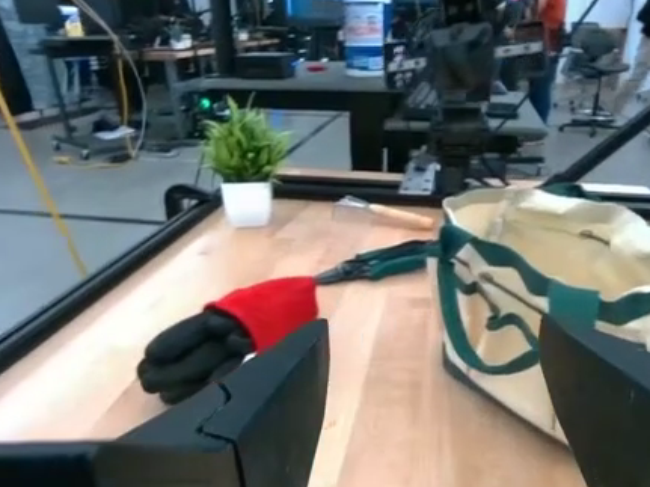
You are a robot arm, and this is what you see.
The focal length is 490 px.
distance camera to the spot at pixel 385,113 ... 42 inches
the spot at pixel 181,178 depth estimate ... 157 inches
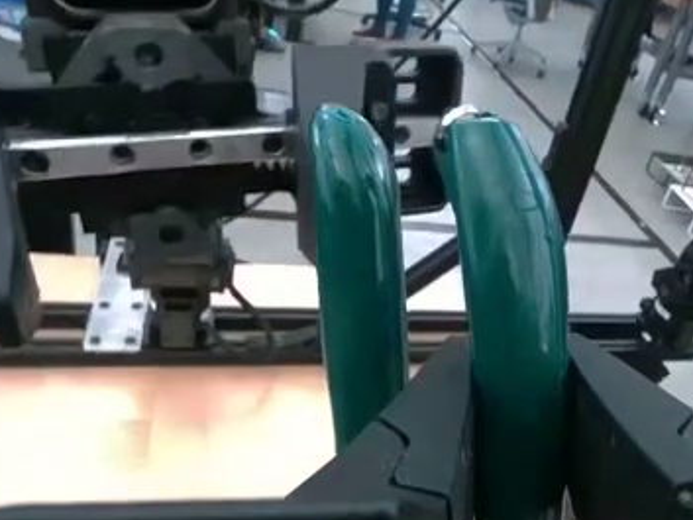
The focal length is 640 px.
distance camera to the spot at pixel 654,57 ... 192 inches
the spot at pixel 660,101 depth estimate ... 181 inches
